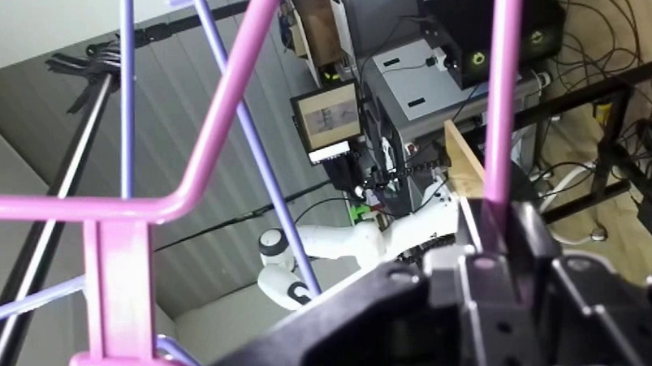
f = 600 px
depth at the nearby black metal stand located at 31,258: 44.7 cm
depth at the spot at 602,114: 239.0 cm
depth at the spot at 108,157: 406.3 cm
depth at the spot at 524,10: 258.0 cm
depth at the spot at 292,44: 356.7 cm
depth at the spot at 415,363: 12.2 cm
